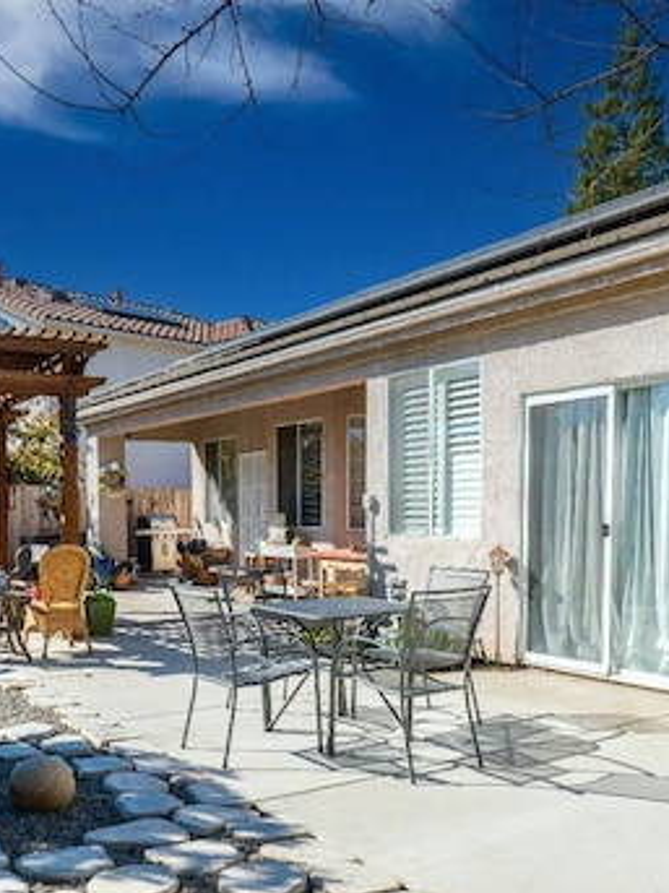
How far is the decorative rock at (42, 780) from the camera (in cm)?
433.2
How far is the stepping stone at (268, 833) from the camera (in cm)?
405.5
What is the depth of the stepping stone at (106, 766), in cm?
508.6
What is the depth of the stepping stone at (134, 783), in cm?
477.0
